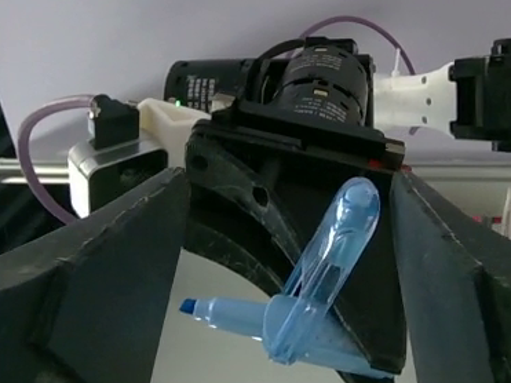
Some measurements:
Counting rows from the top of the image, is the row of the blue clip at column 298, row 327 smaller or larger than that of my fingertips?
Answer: larger
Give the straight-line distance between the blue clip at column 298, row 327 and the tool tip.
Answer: about 2.4 inches
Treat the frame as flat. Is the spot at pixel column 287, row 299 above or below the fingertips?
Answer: below
